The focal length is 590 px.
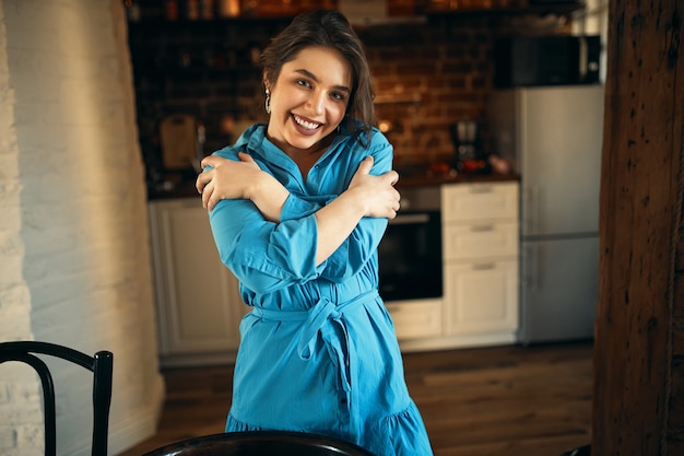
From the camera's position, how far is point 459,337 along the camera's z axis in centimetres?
358

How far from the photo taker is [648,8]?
4.57ft

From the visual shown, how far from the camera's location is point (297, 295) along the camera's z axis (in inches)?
44.8

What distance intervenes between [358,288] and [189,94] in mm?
3004

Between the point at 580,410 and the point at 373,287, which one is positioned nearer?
the point at 373,287

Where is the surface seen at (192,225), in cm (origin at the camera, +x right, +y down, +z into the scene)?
(-83, -1, 329)

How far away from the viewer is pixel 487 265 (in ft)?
11.4

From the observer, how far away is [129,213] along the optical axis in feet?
8.46

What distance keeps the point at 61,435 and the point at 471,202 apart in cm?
234

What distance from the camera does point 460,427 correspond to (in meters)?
2.64

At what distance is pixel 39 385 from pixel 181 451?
4.52 feet

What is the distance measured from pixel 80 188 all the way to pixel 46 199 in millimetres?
163

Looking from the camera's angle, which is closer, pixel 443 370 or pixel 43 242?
pixel 43 242

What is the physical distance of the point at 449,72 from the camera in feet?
13.0

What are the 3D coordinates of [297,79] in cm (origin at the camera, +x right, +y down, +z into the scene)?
(-9, -29, 114)

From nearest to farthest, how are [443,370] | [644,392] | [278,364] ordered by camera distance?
1. [278,364]
2. [644,392]
3. [443,370]

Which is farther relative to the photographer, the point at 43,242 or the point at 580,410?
the point at 580,410

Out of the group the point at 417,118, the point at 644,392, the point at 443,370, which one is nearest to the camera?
the point at 644,392

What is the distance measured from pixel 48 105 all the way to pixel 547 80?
8.82ft

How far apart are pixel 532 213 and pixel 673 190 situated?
1.99 m

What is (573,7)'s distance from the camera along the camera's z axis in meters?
3.76

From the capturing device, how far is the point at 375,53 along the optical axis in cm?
390

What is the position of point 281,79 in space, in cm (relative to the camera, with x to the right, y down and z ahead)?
(-12, -29, 117)
